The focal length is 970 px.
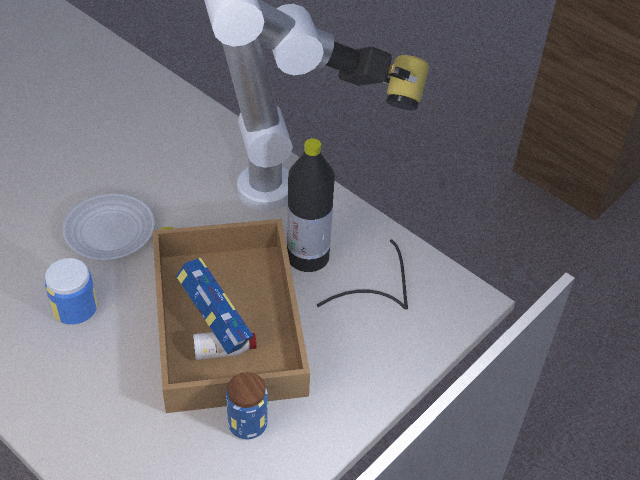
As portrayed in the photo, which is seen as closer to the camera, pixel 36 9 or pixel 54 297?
pixel 54 297

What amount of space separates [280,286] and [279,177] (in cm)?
25.8

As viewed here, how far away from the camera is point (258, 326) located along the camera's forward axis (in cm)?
187.2

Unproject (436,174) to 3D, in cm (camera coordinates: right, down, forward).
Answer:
(41.3, -23.2, 343.5)

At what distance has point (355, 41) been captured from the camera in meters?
3.94

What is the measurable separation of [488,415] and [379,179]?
64.38 inches

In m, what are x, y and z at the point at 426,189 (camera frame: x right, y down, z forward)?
(0.372, -0.176, 3.382)

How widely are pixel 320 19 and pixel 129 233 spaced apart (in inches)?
88.40

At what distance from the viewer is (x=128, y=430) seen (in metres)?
1.71

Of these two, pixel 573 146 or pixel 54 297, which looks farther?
pixel 573 146

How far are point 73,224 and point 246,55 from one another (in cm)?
53.7

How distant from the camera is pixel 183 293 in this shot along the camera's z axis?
191.9cm

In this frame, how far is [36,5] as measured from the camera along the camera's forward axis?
2555 millimetres

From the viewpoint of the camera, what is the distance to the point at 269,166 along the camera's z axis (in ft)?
6.55

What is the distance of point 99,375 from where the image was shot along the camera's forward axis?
178.7 cm

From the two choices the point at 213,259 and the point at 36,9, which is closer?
the point at 213,259

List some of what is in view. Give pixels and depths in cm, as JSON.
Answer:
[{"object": "box", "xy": [214, 305], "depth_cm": 175.3}]

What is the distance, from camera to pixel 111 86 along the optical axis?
234.4 cm
